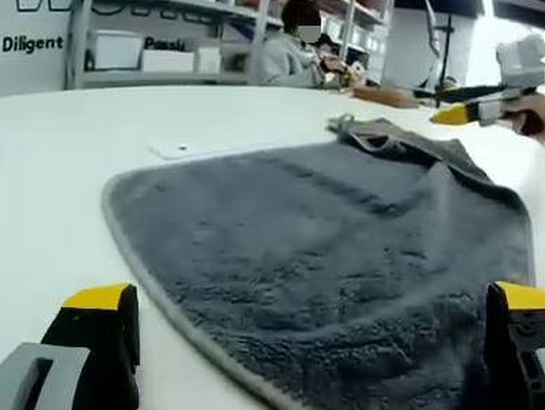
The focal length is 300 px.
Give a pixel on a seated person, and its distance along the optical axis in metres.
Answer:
(293,49), 1.527 metres

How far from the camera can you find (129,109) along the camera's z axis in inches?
20.46

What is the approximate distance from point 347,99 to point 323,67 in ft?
1.24

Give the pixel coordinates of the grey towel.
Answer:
(333, 242)

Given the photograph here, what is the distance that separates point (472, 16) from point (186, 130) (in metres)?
6.15

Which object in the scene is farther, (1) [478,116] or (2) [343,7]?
(2) [343,7]

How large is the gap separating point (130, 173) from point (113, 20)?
2469 millimetres

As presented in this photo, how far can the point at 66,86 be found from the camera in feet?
6.08

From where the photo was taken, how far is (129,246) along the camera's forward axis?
173mm

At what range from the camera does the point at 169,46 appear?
2390mm

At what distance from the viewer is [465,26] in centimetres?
408.4

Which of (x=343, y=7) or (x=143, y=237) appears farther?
(x=343, y=7)

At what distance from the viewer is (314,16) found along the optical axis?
5.020ft

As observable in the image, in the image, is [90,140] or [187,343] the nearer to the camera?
[187,343]

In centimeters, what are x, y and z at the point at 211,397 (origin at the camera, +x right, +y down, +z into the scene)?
(-2.5, 7.5, 9.8)

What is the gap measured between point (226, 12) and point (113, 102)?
2.05 meters

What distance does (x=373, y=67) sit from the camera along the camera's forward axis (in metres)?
4.62

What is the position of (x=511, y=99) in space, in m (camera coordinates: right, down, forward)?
(0.318, -0.130, 0.292)

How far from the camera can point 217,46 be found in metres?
2.61
